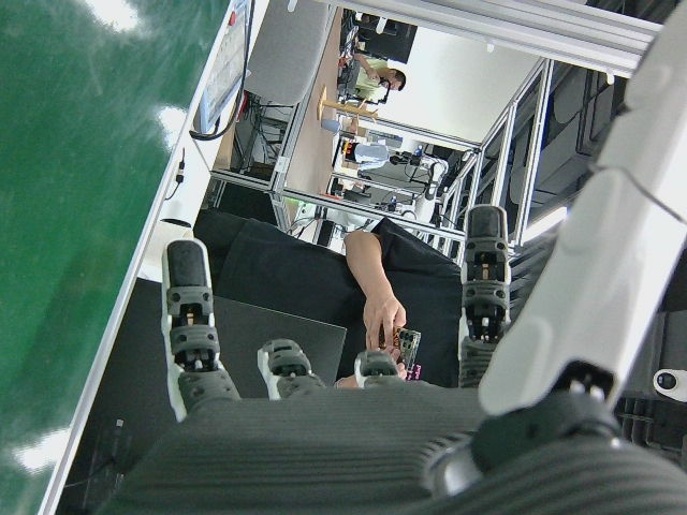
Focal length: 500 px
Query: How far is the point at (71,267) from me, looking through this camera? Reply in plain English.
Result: The point at (71,267) appears at a camera distance of 8.2 in.
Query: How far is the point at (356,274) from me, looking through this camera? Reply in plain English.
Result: The point at (356,274) appears at a camera distance of 48.9 in.
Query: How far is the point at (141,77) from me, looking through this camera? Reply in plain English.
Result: The point at (141,77) appears at a camera distance of 8.7 in.
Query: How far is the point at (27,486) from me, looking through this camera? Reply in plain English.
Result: The point at (27,486) appears at a camera distance of 8.6 in.
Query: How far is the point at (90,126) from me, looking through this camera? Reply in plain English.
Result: The point at (90,126) appears at a camera distance of 7.6 in.
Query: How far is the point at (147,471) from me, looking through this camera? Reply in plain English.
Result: The point at (147,471) appears at a camera distance of 3.5 in.
